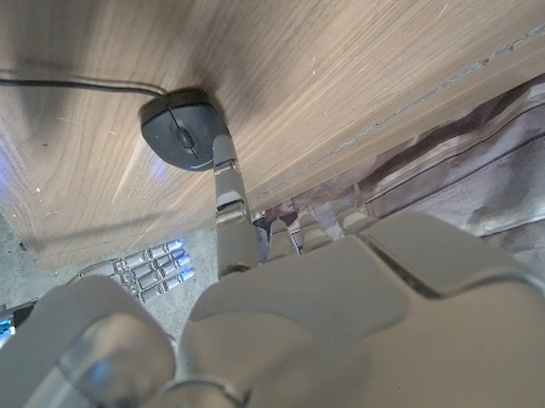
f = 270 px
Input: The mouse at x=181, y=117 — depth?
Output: roughly 18.3 cm
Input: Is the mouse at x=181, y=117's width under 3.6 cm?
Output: no
